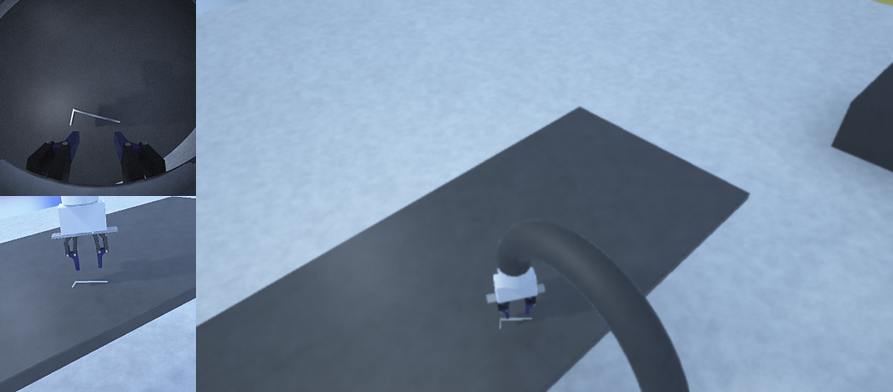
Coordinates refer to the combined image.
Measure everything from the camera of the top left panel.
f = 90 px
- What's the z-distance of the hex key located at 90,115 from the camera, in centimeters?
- about 14.2 cm
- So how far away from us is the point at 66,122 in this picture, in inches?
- about 5.8 in
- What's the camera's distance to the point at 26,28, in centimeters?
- about 13.8 cm
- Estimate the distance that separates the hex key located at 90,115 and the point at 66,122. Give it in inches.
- about 1.7 in
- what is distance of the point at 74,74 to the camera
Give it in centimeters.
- about 14.3 cm
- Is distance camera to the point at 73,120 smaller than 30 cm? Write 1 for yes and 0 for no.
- 1
